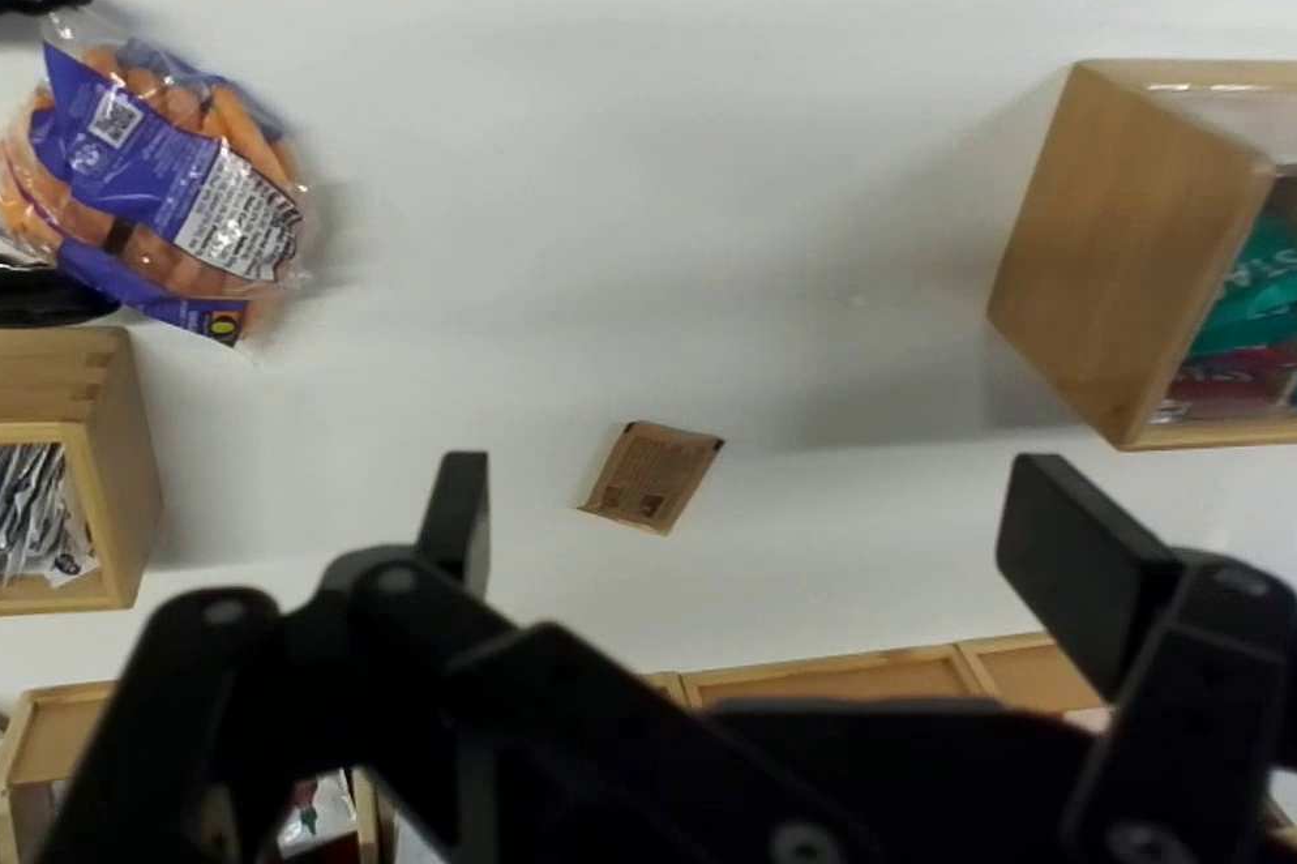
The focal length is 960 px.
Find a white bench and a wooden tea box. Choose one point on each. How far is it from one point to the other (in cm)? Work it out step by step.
White bench: at (556, 93), depth ~ 33.1 cm
Wooden tea box: at (1129, 251), depth ~ 33.4 cm
Difference across the image ~ 20.7 cm
Depth difference = 33.4 - 33.1 = 0.3 cm
Straight-line distance = sqrt(difference across the image**2 + depth difference**2) = sqrt(20.7**2 + 0.3**2) = 20.7 cm
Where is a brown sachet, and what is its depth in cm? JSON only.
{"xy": [651, 478], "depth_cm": 44.2}
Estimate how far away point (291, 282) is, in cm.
32.9
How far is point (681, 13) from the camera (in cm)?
32.1
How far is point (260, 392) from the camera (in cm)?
38.6
